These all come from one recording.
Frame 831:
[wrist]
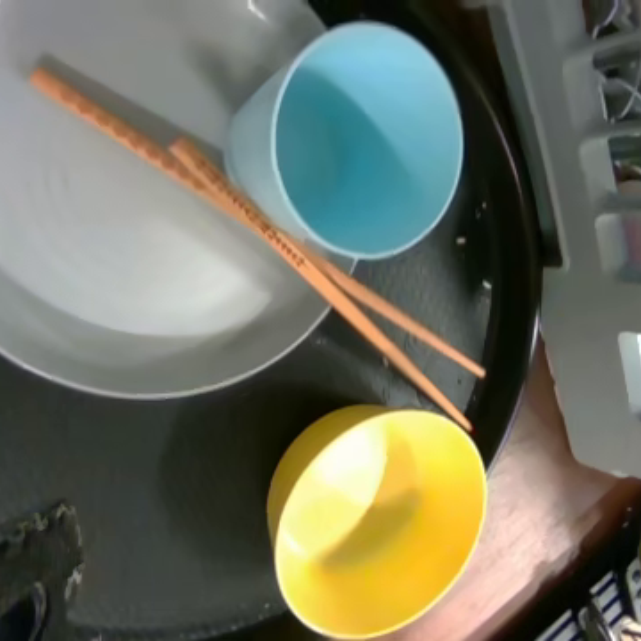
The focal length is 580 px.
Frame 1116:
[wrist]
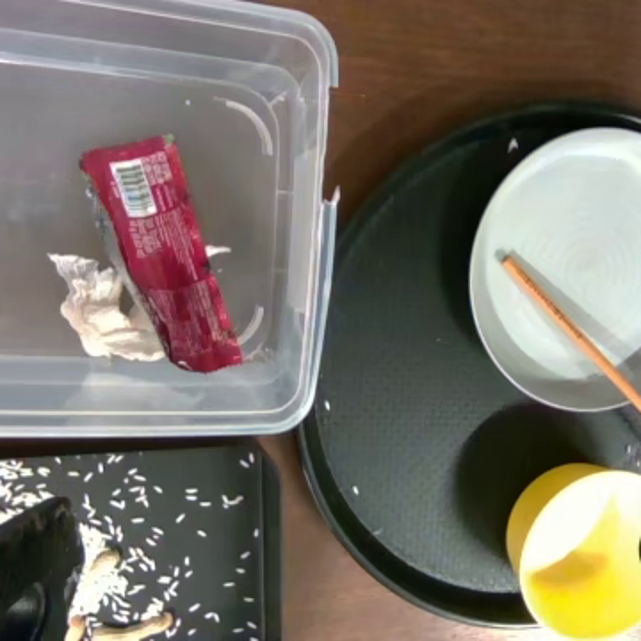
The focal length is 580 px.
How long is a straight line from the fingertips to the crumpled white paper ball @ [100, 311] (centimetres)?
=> Distance is 26.6 cm.
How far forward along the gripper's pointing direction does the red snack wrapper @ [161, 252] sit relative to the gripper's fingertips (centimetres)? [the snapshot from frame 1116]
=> 22.7 cm along the approach axis.
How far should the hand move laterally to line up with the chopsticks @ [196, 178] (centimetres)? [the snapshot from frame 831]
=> My estimate is 7.2 cm to the left.
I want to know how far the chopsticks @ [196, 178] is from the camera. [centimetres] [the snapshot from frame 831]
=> Estimated at 24.7 cm.
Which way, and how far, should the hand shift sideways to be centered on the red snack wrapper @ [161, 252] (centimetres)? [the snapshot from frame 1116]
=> Something like 11.1 cm to the left.
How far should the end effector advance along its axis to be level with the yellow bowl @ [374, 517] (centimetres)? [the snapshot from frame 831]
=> 18.1 cm forward.
